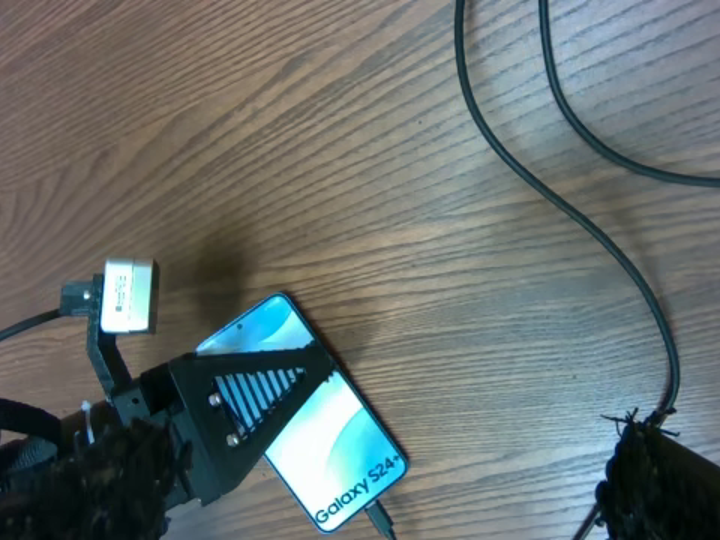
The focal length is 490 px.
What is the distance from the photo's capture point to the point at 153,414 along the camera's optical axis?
0.241 metres

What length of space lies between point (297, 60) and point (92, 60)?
0.173m

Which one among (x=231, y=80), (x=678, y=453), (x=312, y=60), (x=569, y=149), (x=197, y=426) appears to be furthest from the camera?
(x=231, y=80)

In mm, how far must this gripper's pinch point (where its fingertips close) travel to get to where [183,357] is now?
167

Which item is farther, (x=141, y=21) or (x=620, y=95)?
(x=141, y=21)

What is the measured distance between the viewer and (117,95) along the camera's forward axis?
368 millimetres

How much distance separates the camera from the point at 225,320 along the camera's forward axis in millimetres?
383

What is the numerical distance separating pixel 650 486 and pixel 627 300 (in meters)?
0.210

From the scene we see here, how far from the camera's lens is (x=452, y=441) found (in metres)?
0.331

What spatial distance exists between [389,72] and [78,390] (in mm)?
414

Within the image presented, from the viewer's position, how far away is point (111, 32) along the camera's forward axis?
0.356m

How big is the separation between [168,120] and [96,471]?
0.329m

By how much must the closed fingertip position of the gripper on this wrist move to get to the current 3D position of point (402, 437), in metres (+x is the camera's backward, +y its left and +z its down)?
(-0.252, -0.024, 0.085)

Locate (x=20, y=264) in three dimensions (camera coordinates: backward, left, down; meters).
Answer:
(-0.465, 0.308, -0.005)

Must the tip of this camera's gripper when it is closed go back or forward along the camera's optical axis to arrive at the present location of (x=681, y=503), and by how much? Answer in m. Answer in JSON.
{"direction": "back", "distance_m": 0.024}

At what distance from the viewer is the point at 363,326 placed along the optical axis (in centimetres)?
33.5

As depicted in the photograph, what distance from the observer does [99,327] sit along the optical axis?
26.4 cm

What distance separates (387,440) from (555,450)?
0.112m

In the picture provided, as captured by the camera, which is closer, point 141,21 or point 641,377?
point 641,377

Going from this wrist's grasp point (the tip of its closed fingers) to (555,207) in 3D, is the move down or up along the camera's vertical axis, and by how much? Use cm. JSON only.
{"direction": "up", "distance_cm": 6.9}

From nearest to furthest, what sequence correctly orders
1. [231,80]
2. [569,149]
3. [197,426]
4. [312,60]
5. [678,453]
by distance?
[678,453], [197,426], [569,149], [312,60], [231,80]

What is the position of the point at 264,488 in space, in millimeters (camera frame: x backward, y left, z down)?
(-416, 79, 184)

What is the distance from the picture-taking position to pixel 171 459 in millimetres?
100

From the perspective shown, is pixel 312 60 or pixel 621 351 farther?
pixel 312 60

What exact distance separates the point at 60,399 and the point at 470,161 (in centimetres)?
45.8

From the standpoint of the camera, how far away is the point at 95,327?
26.3cm

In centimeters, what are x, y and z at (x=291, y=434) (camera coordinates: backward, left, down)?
(-35.1, 4.8, 11.7)
